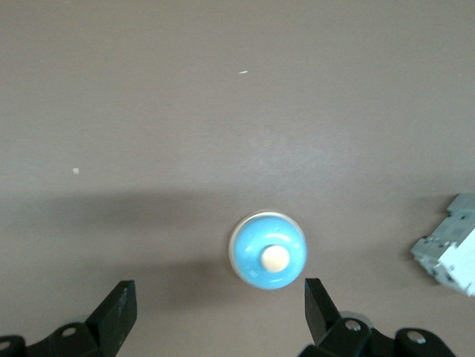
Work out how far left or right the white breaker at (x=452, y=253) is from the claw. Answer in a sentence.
The TCP must translate sideways to align with the white breaker at (x=452, y=253), by 18.2 centimeters right.

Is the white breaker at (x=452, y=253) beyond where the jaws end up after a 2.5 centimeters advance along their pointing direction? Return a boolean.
true

